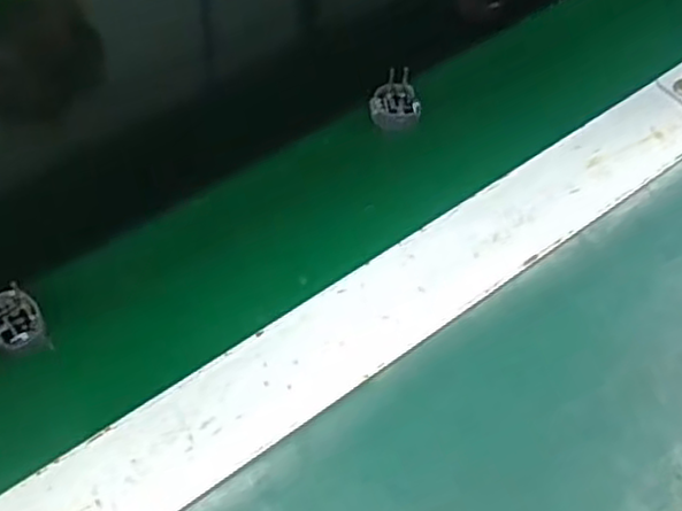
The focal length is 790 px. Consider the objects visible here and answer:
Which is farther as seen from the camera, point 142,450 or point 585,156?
point 585,156

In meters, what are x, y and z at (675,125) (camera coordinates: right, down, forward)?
(0.195, -0.076, 0.465)

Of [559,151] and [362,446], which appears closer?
[362,446]

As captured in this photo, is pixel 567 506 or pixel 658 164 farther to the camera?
pixel 658 164

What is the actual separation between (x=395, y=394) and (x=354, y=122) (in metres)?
0.189

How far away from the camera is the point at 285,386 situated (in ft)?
1.181

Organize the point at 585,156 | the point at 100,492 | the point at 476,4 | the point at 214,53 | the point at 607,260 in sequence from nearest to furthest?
the point at 100,492 → the point at 607,260 → the point at 585,156 → the point at 476,4 → the point at 214,53

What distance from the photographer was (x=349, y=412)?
14.05 inches

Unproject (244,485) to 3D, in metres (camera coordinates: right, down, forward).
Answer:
(-0.041, 0.098, 0.335)

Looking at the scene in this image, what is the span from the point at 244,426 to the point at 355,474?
0.054 metres

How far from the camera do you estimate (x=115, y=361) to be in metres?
0.408

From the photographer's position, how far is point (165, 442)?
344 millimetres

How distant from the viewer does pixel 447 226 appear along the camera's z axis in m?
0.416

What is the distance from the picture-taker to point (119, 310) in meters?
0.408

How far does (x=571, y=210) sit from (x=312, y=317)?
0.503 feet

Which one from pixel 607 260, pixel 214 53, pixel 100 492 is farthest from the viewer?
pixel 214 53

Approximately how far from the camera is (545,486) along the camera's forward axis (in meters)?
0.341

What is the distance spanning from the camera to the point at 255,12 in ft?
2.968

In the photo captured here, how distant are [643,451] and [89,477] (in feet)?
0.788

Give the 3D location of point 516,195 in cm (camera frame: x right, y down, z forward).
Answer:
(9.5, -3.2, 42.9)

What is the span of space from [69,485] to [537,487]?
0.199 meters

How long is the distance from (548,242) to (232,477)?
0.199 meters

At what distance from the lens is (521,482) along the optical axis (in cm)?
34.2
